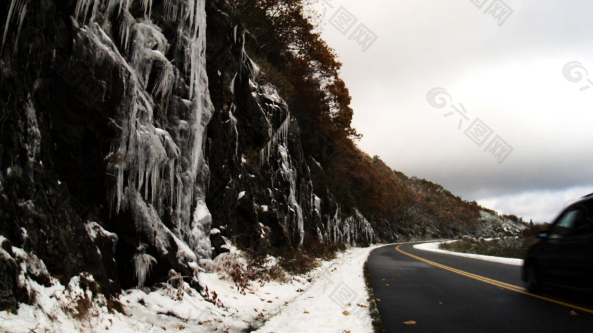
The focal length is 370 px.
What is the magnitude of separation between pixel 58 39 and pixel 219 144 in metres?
6.54

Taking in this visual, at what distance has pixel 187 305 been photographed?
6.68 metres

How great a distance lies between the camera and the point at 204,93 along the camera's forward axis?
1064 cm

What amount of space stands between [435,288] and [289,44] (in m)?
21.6

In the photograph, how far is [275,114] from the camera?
1878 centimetres

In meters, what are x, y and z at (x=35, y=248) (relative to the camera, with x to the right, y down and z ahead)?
(-3.21, 1.01, 4.55)

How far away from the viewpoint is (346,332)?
5238mm

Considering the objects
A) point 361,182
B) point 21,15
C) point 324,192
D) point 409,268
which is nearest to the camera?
point 21,15

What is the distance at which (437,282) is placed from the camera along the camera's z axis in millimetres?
9047

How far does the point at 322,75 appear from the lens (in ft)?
95.4

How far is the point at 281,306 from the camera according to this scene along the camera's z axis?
26.6 feet

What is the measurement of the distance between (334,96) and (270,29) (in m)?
8.44

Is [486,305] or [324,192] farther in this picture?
[324,192]

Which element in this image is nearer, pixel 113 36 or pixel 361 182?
pixel 113 36

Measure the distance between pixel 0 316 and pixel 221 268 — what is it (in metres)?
6.12

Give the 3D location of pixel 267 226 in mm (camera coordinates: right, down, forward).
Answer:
(-1211, 2506, 15320)

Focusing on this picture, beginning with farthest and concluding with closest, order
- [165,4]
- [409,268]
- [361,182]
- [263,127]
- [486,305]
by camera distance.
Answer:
[361,182], [263,127], [409,268], [165,4], [486,305]

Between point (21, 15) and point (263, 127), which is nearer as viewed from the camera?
point (21, 15)

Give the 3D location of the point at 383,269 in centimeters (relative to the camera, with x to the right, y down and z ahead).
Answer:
(311, 367, 1321)

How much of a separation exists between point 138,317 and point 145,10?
6.92 metres

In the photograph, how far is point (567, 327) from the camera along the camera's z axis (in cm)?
454

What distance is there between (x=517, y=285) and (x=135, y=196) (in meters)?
8.09

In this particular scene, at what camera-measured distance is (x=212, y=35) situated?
1308 centimetres
